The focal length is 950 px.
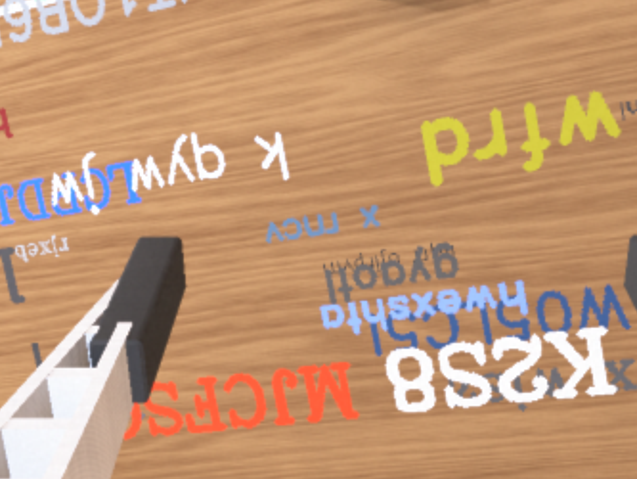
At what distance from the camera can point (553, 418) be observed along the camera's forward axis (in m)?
0.419

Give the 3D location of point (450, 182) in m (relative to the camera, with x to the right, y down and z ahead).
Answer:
(0.058, -0.025, 0.413)

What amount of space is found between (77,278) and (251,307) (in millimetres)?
92

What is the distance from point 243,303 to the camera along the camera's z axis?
45.2 cm

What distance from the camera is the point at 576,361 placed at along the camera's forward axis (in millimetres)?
411

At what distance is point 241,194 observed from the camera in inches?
17.42

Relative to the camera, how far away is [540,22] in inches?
15.32

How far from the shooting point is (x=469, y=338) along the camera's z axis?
0.423 meters

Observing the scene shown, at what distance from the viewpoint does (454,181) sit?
1.352ft

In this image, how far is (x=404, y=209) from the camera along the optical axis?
0.421m

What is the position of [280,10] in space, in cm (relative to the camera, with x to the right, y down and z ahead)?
(-1.7, -10.2, 42.1)

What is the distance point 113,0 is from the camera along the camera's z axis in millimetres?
443

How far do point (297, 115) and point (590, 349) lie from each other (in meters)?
0.164

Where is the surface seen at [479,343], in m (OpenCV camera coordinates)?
(0.071, 0.046, 0.422)
